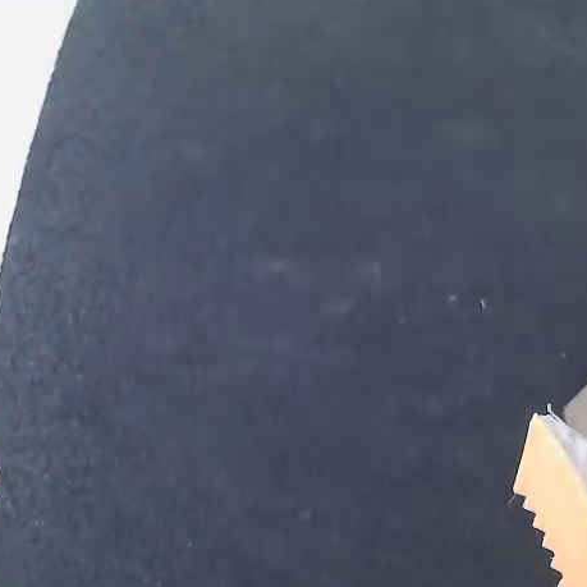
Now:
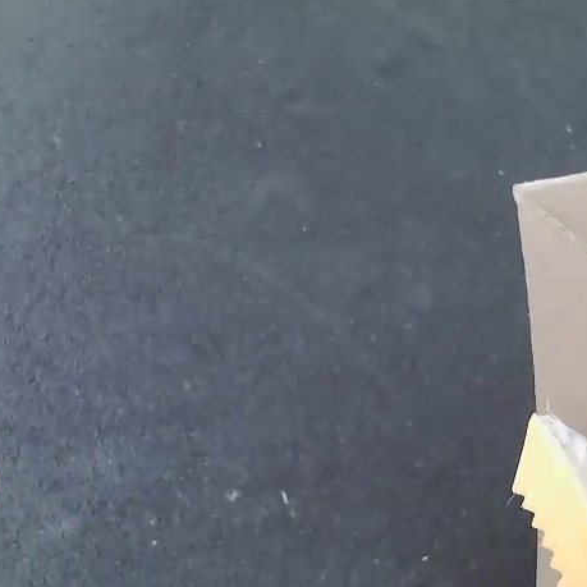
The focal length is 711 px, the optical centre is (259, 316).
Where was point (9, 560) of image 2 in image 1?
[300, 325]
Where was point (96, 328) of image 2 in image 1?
[369, 193]
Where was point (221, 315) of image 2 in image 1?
[447, 197]
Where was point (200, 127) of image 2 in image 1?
[431, 92]
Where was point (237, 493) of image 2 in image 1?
[455, 296]
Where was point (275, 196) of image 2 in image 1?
[478, 138]
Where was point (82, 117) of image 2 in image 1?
[354, 73]
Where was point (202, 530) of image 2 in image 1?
[432, 315]
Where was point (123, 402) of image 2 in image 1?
[386, 236]
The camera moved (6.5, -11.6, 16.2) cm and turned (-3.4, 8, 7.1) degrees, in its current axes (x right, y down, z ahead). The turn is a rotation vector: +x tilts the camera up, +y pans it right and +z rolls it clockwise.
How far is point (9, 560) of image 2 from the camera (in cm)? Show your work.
Same point in image 1: (300, 325)
Lens distortion: too large to triangulate
Depth by eye ≈ 25.0 cm
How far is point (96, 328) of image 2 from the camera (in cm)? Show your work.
Same point in image 1: (369, 193)
Lens distortion: small
Corrected for the turn = (369, 193) rotated by (3.4, -8, -7.1) degrees = (251, 144)
Shift in y = 144 − 328 = -184 px
Pixels from centre = 144 − 316 = -172 px
Depth = (focal length × move down − pixels from centre × move ahead) ÷ shift = (711 × (-11.6) − (-172) × 16.2) ÷ (-184) = (-8247.6 − (-2786.4)) ÷ (-184) = -5461.2 ÷ (-184) = 29.7 cm
